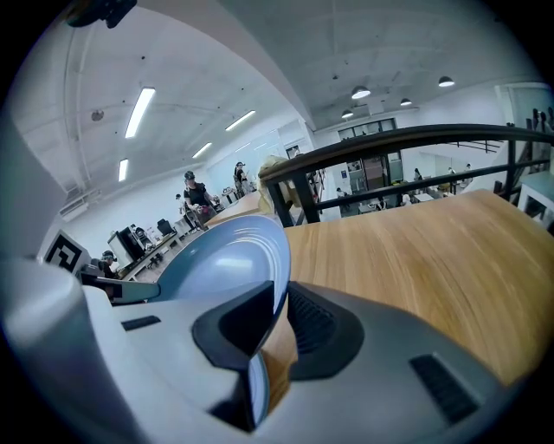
How far from the surface at (x=201, y=253) is the surface at (x=314, y=202), in meters? A rough figure will do. Around 0.5 meters.
farther from camera: the surface at (x=201, y=253) than the surface at (x=314, y=202)? No.
distance camera the surface at (x=309, y=149)
I need it in meters. A rough figure will do. Its depth is about 4.4 meters.
